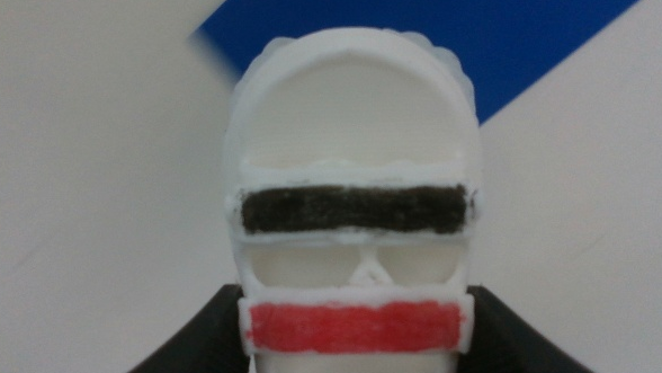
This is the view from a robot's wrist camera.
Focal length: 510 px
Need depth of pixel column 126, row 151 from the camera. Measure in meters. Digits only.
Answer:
0.194
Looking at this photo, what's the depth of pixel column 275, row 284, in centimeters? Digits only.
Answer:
9.7
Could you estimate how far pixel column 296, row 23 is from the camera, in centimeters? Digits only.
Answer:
17.8
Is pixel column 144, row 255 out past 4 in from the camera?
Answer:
Yes.
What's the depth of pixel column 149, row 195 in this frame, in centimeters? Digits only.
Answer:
20.3
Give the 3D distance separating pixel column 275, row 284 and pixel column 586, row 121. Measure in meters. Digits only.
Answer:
0.162
